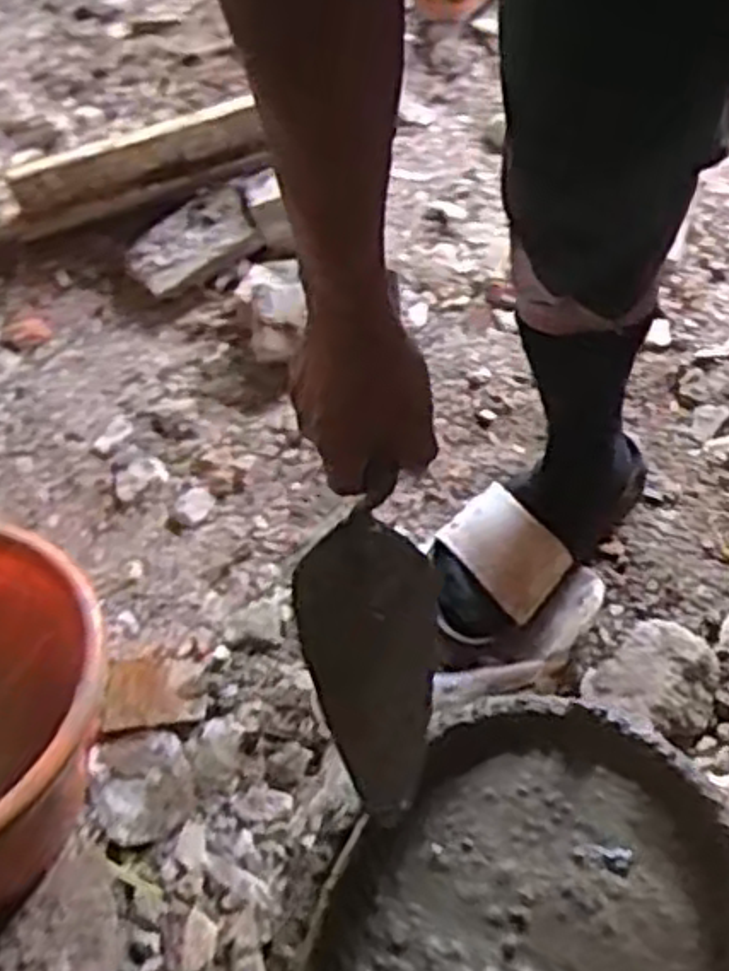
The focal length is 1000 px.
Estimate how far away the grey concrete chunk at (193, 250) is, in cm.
113.7
